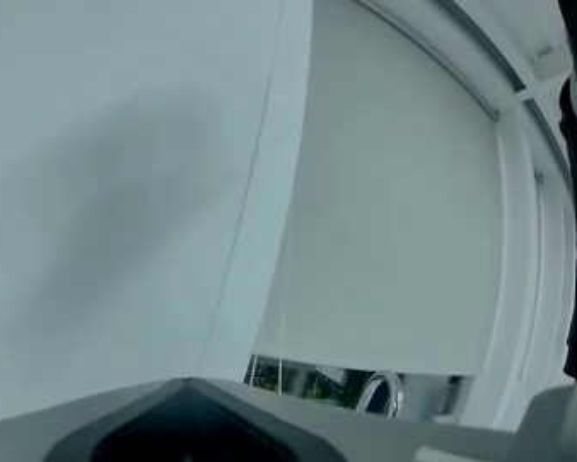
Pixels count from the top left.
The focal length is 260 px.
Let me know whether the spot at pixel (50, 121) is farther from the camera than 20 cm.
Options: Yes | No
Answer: Yes
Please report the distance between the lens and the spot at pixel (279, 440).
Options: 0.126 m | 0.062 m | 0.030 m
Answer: 0.062 m
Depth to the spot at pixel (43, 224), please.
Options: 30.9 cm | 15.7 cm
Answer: 30.9 cm
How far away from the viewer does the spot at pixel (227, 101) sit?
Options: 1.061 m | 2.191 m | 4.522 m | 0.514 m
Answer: 0.514 m
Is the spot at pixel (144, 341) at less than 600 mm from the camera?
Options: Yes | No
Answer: Yes
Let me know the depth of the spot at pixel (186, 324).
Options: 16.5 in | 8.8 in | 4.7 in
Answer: 16.5 in
